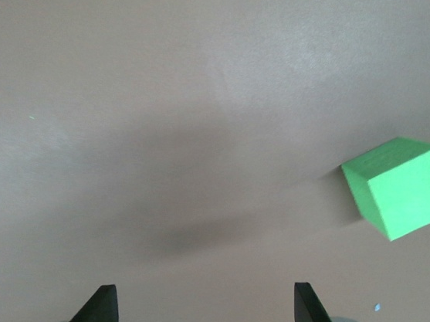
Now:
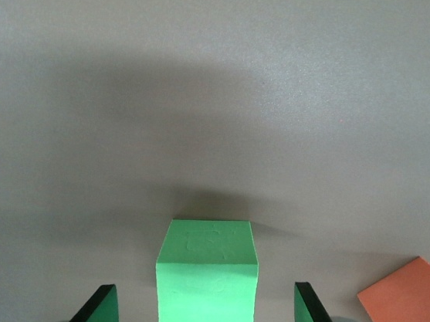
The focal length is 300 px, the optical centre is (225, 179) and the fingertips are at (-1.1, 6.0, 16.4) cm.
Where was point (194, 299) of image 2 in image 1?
[405, 195]
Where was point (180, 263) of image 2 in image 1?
[385, 172]
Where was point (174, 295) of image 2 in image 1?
[390, 199]
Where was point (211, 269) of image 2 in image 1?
[409, 165]
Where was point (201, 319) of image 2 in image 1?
[416, 208]
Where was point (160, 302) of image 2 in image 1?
[382, 209]
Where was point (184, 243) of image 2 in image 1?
[372, 165]
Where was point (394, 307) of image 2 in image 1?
out of view
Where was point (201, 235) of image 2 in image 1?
[376, 157]
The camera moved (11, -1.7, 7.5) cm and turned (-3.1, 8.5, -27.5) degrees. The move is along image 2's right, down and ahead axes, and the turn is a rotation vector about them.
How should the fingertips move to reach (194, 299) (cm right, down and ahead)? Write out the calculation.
Same point in image 1: (405, 195)
Lens distortion: small
Corrected for the turn = (405, 195) rotated by (3.1, -8.5, 27.5) degrees = (328, 244)
Shift in x = 328 − 194 = 134 px
Pixels from centre = 328 − 225 = 103 px
Depth = (focal length × move right − pixels from centre × move ahead) / shift = (300 × 11 − 103 × 7.5) / 134 = (3300 − 772.5) / 134 = 2527.5 / 134 = 18.9 cm
Right of the camera = (x − centre x) × depth / focal length = (194 − 225) × 18.9 / 300 = -2.0 cm
Down from the camera = (y − centre y) × depth / focal length = (299 − 179) × 18.9 / 300 = 7.6 cm
Offset = (right, down, depth) − fingertips = (-2.0, 7.6, 18.9) − (-1.1, 6.0, 16.4) = (-0.9, 1.6, 2.5) cm
Between the fingers? no
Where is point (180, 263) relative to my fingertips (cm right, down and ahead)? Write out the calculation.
Same point in image 1: (385, 172)
Lens distortion: small
Corrected for the turn = (385, 172) rotated by (3.1, -8.5, 27.5) degrees = (323, 217)
Shift in x = 323 − 180 = 143 px
Pixels from centre = 323 − 225 = 98 px
Depth = (focal length × move right − pixels from centre × move ahead) / shift = (300 × 11 − 98 × 7.5) / 143 = (3300 − 735) / 143 = 2565 / 143 = 17.9 cm
Right of the camera = (x − centre x) × depth / focal length = (180 − 225) × 17.9 / 300 = -2.7 cm
Down from the camera = (y − centre y) × depth / focal length = (263 − 179) × 17.9 / 300 = 5.0 cm
Offset = (right, down, depth) − fingertips = (-2.7, 5.0, 17.9) − (-1.1, 6.0, 16.4) = (-1.6, -1.0, 1.5) cm
Between the fingers? no
